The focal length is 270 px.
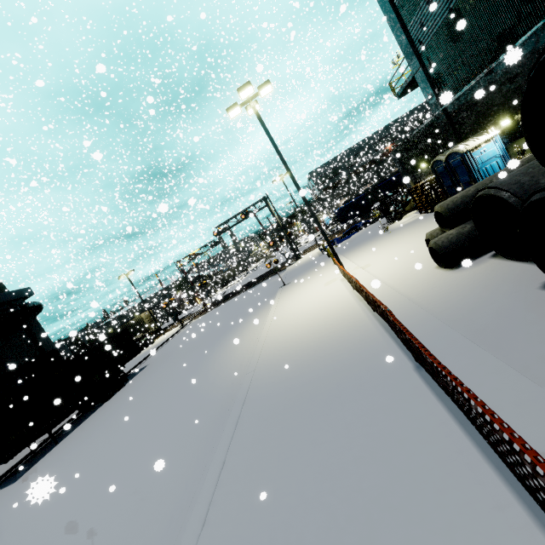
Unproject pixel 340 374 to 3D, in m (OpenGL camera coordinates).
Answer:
(1.46, -2.20, -5.89)

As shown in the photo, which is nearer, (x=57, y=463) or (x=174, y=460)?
(x=174, y=460)

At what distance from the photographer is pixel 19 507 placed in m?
9.43

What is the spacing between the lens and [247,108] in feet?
45.2

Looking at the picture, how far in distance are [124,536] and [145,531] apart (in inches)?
22.5

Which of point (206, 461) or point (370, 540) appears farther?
point (206, 461)

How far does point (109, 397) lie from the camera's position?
18.3 meters

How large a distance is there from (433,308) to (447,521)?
190 inches

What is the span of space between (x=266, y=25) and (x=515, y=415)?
13.3 meters

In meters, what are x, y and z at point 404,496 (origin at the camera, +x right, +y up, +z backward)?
(1.46, -2.47, -3.01)

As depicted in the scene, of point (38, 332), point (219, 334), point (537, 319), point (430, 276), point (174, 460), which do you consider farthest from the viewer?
point (38, 332)

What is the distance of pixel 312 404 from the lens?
540cm

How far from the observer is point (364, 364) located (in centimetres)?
574

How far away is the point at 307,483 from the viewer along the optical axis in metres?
3.81

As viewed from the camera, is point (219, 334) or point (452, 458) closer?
point (452, 458)

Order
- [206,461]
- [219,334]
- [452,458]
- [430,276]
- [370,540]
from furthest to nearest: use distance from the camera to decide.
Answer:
[219,334] > [430,276] > [206,461] > [452,458] > [370,540]

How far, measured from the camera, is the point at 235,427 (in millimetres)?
6125

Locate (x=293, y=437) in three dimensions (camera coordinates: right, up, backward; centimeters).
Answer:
(37, -293, -484)

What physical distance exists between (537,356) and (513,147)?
1302cm

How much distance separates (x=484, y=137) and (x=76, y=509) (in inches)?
771

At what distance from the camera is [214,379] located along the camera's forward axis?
10.8 meters

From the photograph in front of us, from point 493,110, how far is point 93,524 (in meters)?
19.9

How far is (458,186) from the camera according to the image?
1359 centimetres
